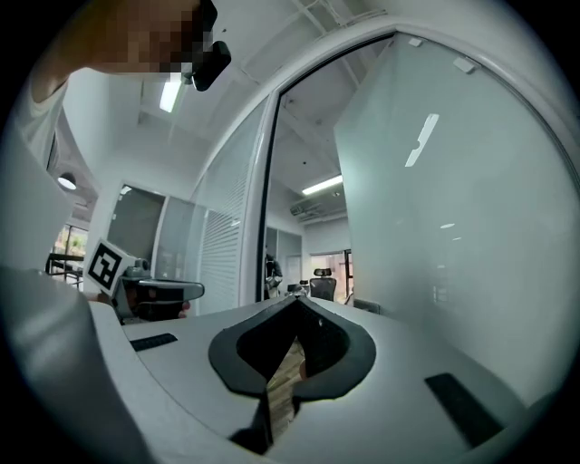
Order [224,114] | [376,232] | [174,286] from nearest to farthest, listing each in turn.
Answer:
[174,286]
[376,232]
[224,114]

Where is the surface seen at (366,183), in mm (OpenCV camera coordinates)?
(382, -239, 638)

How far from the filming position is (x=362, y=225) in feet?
2.171

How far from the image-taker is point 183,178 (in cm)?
205.9

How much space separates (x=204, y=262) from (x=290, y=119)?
2345mm

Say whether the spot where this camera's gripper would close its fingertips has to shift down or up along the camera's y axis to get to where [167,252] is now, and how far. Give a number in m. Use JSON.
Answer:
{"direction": "down", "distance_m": 0.328}

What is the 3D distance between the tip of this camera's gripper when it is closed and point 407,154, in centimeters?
64.5

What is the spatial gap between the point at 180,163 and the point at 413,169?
318.6 centimetres

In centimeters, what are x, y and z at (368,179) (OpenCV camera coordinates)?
(38.6, -25.5, 62.4)

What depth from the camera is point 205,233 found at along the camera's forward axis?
843 mm

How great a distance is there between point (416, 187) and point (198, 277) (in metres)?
1.258

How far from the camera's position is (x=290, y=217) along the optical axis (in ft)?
13.745

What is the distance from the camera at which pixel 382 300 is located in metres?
0.488

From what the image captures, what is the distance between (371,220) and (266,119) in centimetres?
72.3

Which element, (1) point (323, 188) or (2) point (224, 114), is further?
(1) point (323, 188)

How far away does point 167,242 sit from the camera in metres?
1.834

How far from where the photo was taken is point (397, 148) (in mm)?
443

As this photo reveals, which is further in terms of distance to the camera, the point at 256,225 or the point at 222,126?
the point at 222,126

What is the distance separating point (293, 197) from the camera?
14.111 feet

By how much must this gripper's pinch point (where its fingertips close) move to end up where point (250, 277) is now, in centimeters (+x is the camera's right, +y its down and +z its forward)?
(-12.5, 9.8, 30.1)

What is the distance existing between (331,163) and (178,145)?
311.2cm

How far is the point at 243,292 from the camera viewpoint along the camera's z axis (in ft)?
1.278

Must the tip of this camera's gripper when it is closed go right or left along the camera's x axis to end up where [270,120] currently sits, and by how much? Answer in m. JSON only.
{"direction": "left", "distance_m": 0.105}

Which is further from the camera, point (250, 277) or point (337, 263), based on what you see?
point (337, 263)

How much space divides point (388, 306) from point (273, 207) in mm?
3587

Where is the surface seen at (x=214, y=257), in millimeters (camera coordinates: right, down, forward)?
(-395, 142, 628)

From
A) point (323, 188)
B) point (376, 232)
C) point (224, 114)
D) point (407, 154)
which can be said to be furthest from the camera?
point (323, 188)
